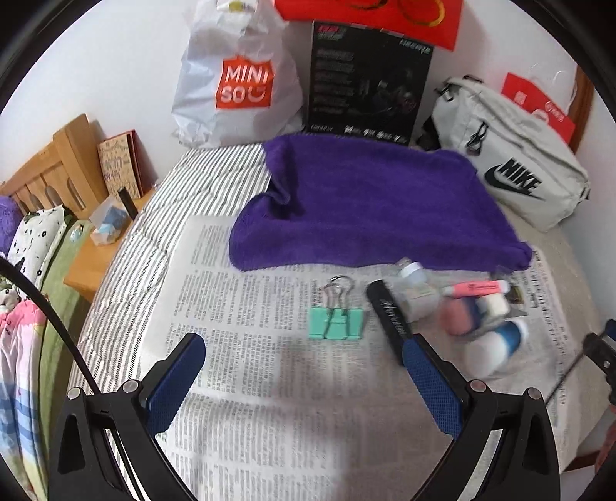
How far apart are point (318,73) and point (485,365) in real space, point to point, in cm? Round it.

46 centimeters

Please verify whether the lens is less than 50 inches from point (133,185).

yes

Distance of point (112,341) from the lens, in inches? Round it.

7 inches

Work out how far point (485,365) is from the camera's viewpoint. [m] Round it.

0.14 meters

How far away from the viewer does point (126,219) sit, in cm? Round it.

49 centimeters

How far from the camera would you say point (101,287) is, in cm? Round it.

20 centimeters

